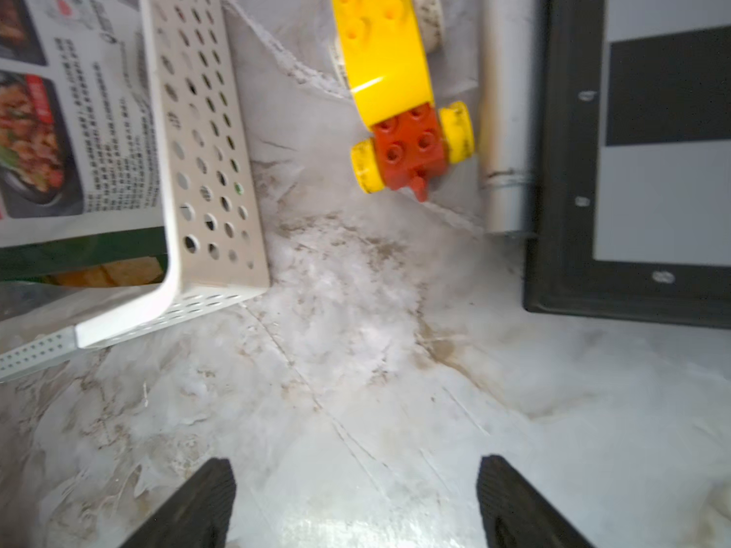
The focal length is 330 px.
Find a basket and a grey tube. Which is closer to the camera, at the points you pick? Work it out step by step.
Basket: at (209, 146), depth: about 18.2 cm
Grey tube: at (504, 146), depth: about 14.8 cm
Compare the depths: 14.8 < 18.2
Answer: grey tube
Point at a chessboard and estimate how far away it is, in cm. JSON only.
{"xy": [706, 146], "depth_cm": 11.5}
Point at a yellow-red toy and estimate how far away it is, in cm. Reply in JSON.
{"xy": [396, 96], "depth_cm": 14.1}
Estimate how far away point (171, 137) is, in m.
0.154
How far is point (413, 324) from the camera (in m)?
0.184
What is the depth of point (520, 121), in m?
0.146
